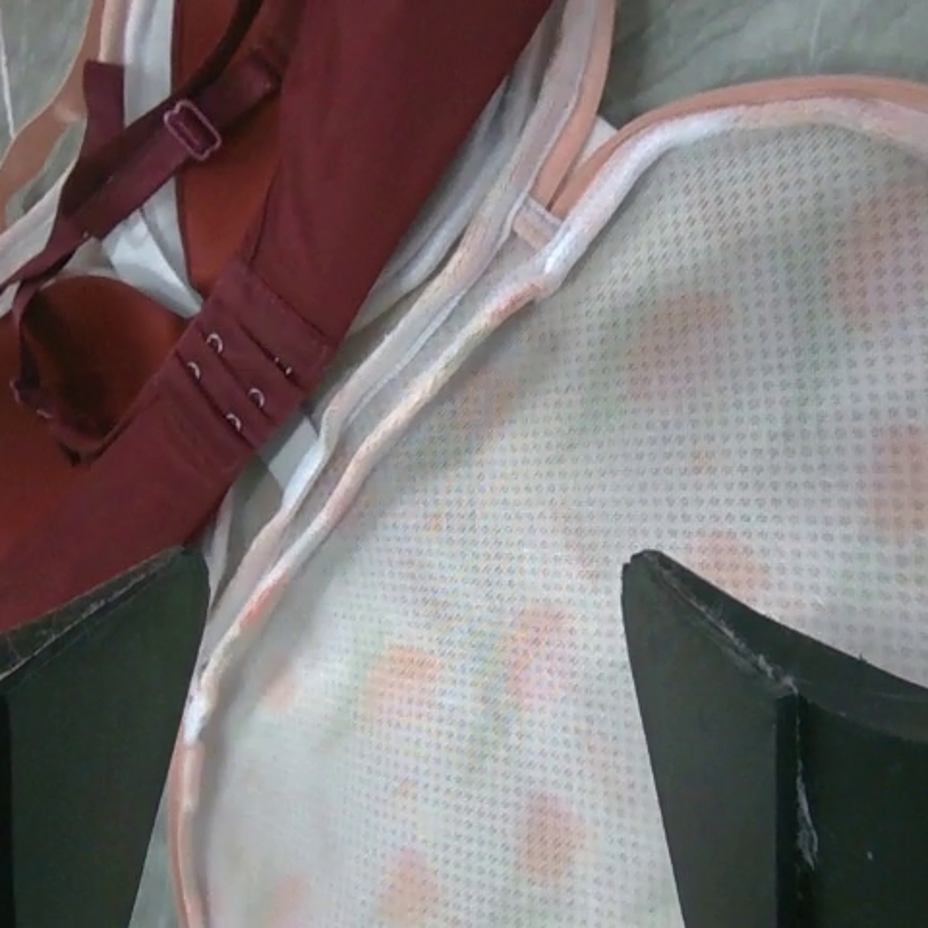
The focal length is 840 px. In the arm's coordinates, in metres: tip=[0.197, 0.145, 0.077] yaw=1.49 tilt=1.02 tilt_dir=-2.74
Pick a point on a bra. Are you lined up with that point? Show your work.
Bra: pixel (173, 368)
Where the gripper would land if lowered vertically: (593, 535)
Gap right in the picture ≈ -0.106 m
Gap up in the picture ≈ 0.044 m
Picture right, in the arm's axes = (cos(yaw), sin(yaw)) = (cos(1.49), sin(1.49)) = (0.081, 0.997)
Picture up, in the arm's axes = (-sin(yaw), cos(yaw)) = (-0.997, 0.081)
Move = gap right * picture right + gap up * picture up = -0.106 * (0.081, 0.997) + 0.044 * (-0.997, 0.081) = (-0.052, -0.102) m
Target = tip + move = (0.197, 0.145) + (-0.052, -0.102) = (0.145, 0.043) m
Distance to move = sqrt((-0.052)^2 + (-0.102)^2) = 0.114 m
Lined up (within 0.02 m)? 0.114 >= 0.02, so no
